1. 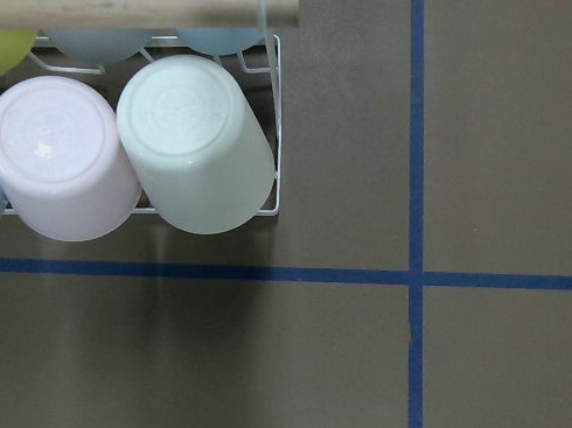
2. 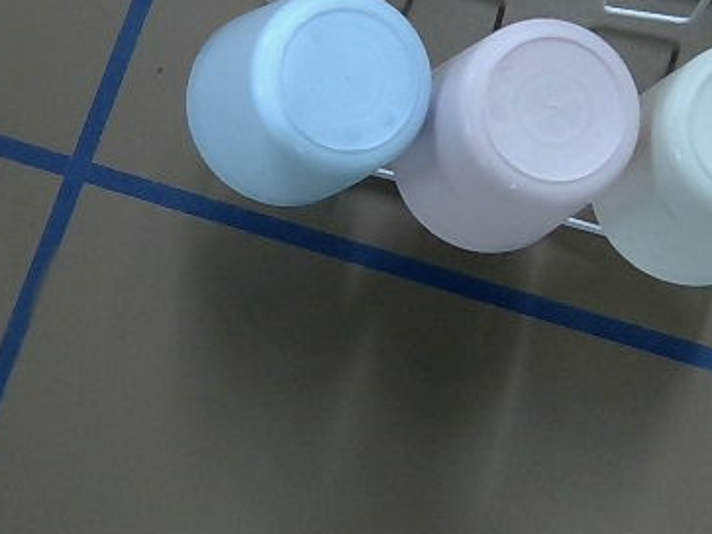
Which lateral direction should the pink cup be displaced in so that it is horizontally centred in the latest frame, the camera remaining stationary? Left
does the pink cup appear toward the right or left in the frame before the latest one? Left
